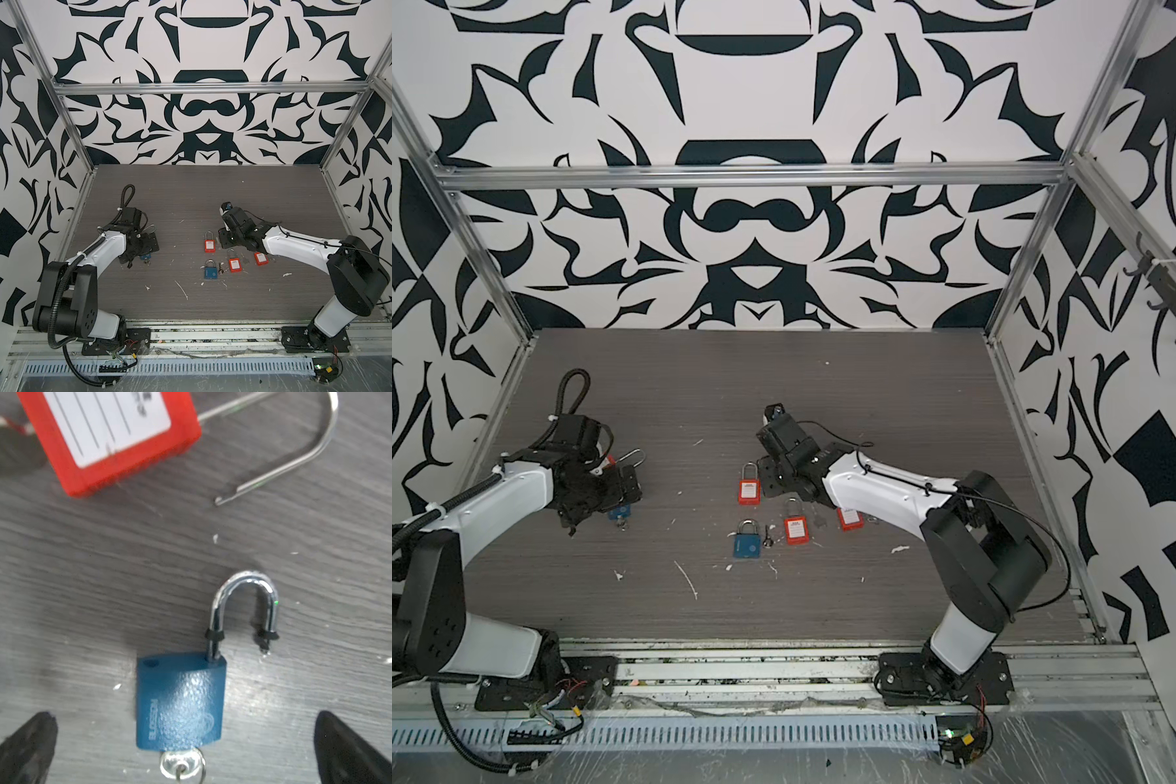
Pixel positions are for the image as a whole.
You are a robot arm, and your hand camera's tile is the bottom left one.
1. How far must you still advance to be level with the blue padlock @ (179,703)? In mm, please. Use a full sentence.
Along the gripper's pointing direction, the blue padlock @ (179,703) lies ahead of the fingertips by 14 mm.
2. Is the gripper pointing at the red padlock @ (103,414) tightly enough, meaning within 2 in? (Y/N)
N
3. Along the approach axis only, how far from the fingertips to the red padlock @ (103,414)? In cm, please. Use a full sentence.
The gripper's remaining advance to be level with the red padlock @ (103,414) is 2.6 cm.
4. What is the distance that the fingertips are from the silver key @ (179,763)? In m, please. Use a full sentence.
Distance from the claw tips to the silver key @ (179,763) is estimated at 0.050 m.
